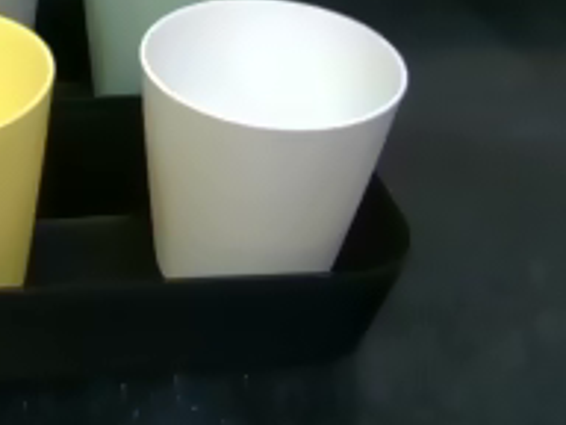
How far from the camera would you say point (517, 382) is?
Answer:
31.8 centimetres
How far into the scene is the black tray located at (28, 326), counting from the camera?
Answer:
27.1 centimetres
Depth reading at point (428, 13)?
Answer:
49.7 centimetres
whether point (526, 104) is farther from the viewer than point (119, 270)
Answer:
yes
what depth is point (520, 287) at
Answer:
35.1 centimetres
